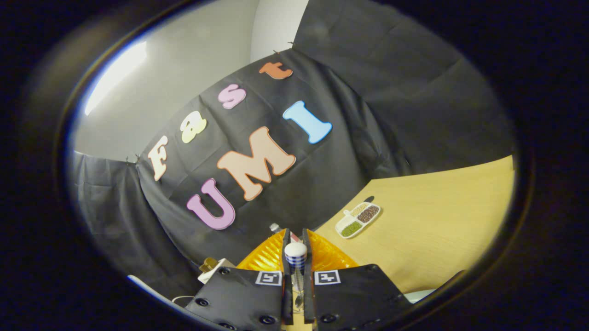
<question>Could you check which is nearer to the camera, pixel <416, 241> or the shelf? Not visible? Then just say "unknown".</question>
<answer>unknown</answer>
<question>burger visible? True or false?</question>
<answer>false</answer>
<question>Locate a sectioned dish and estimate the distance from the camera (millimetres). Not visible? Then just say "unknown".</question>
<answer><358, 219>, 464 mm</answer>
